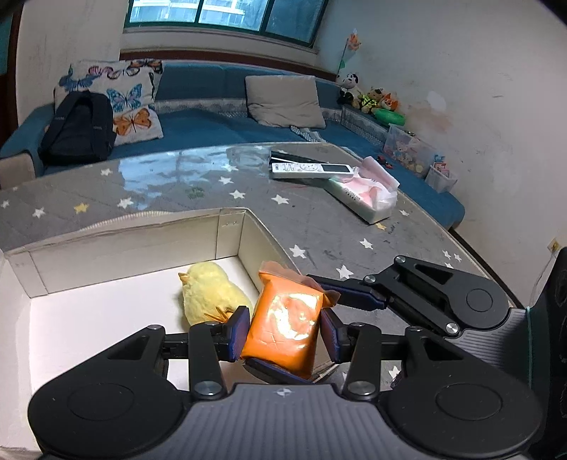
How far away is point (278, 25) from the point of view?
79.75 inches

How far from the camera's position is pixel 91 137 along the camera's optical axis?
863mm

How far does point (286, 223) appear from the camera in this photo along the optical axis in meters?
0.391

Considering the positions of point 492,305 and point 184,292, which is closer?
point 492,305

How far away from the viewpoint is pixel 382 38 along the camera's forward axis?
1706 millimetres

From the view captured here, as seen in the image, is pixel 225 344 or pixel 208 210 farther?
pixel 208 210

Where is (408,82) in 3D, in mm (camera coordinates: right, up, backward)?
(1048, 1409, -1719)

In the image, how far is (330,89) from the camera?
2.050 m

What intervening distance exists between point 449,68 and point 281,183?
6.741 feet

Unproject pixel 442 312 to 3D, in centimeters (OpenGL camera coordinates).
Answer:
(8.8, -3.5, -12.5)

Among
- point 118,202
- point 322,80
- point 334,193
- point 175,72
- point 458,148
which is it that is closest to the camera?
point 118,202

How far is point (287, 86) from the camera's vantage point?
5.532ft

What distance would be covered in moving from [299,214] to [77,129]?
1134mm

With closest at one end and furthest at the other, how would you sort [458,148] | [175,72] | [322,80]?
1. [175,72]
2. [458,148]
3. [322,80]

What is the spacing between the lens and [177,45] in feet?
5.090

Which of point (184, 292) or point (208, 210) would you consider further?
point (208, 210)

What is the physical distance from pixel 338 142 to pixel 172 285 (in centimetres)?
176.2

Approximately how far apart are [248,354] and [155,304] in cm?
15.9

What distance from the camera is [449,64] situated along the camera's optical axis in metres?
1.373

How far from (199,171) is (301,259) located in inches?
9.90

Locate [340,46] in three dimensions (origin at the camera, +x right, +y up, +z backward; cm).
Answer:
(57.9, 211.1, -208.6)

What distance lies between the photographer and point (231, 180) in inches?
17.37

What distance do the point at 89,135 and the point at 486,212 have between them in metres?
2.511
